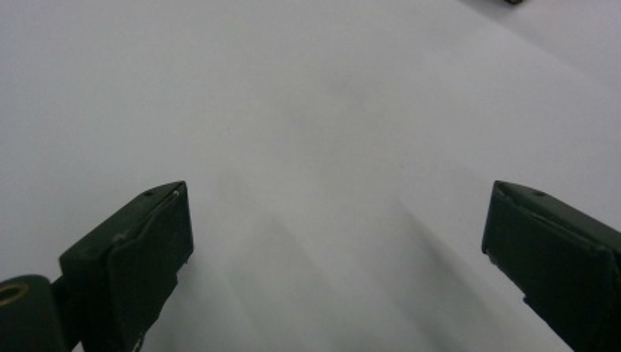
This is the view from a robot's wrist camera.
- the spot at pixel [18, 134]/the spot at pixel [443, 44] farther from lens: the spot at pixel [443, 44]
